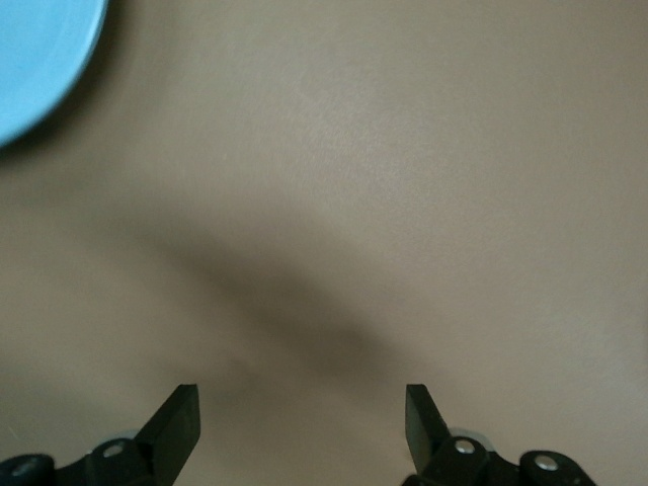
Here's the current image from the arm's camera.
The camera is separated from pixel (437, 265) by 0.230 metres.
Along the camera's viewing axis, pixel (216, 188) is 0.215 metres out.
Relative to the camera, pixel (551, 16) sits at a depth of 0.213 metres.
